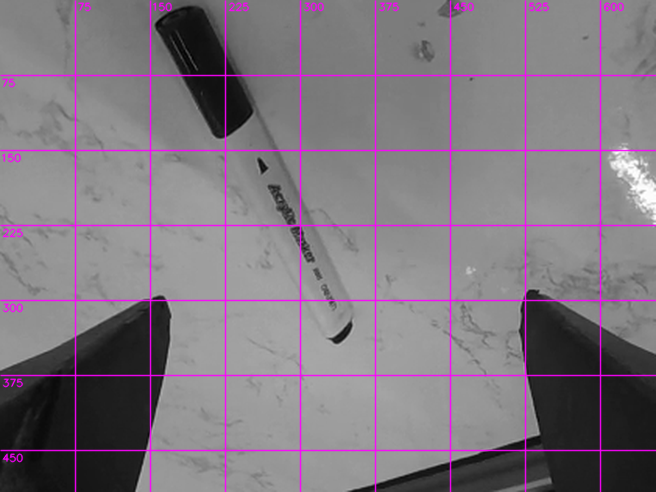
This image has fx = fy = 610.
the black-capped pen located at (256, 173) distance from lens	17.6 cm
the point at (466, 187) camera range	17.4 cm
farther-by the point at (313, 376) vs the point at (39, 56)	9.5 cm
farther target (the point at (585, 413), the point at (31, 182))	The point at (31, 182)
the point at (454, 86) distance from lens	15.1 cm
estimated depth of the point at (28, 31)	15.5 cm
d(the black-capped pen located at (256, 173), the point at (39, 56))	6.4 cm
